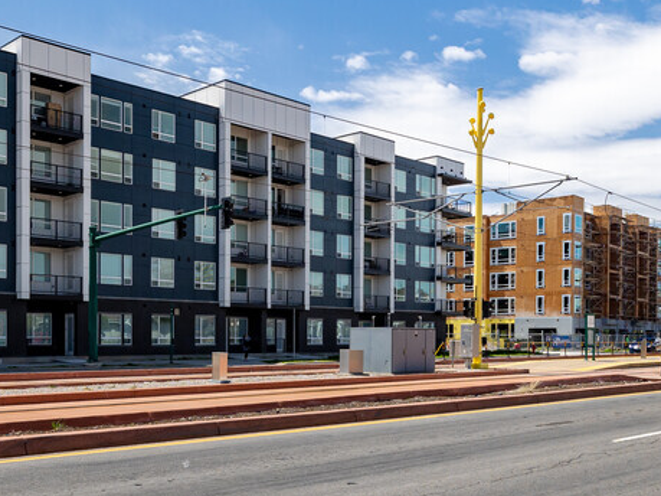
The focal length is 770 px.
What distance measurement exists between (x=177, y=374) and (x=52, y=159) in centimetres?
2181

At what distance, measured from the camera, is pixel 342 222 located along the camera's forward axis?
61.0 m

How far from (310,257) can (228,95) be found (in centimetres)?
1364

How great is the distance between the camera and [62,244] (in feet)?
136

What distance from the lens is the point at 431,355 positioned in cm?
2862

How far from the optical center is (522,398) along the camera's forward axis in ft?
63.4

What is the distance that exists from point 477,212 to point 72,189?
2385 centimetres

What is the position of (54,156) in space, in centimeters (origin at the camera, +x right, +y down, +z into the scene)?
(-1592, -530, 4264)

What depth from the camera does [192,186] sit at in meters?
49.7

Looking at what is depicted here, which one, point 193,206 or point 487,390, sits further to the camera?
point 193,206

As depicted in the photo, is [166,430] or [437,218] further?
[437,218]

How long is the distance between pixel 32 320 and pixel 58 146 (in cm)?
1015

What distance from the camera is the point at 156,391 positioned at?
17.8m

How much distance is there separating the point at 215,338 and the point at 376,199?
2060 cm

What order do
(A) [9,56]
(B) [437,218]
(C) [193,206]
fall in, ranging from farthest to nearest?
(B) [437,218], (C) [193,206], (A) [9,56]

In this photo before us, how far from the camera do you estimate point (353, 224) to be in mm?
61906

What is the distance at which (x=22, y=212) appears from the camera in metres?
39.8

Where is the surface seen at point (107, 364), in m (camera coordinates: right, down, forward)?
(-11.34, 5.90, 37.86)

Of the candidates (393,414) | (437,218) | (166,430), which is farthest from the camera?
(437,218)

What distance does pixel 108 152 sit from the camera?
44.8 meters

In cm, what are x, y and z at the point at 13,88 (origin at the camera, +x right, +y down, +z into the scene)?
(-1724, -871, 4008)

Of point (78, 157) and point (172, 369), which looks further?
point (78, 157)

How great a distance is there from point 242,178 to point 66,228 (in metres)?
15.0
